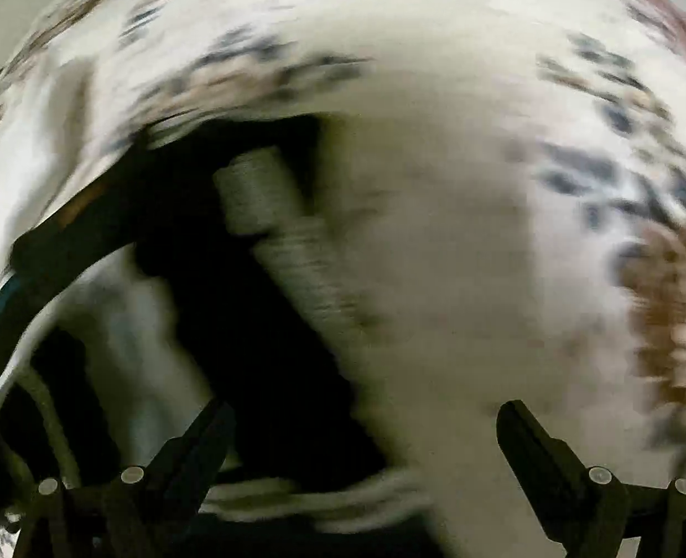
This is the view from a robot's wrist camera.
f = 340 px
Looking through the camera, the spot at pixel 474,373 is about 6.4 in away.
Taking depth into account, the spot at pixel 410,137 and the spot at pixel 474,373 are 5.7 in apart.
The estimated depth of the spot at pixel 597,123 from the camera is 7.1 in.
Seen from the camera, the spot at pixel 472,128 lies further off than the spot at pixel 479,321 by about 1.0 in.
Seen from the camera, of the spot at pixel 308,506 and the spot at pixel 479,37 the further one is the spot at pixel 479,37.
